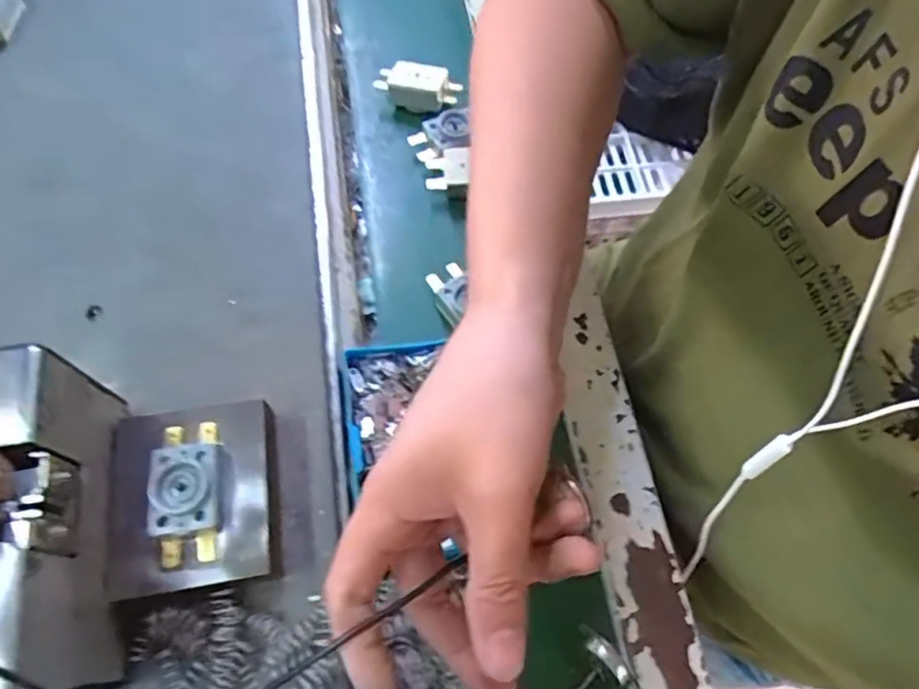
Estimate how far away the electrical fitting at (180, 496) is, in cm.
26.7
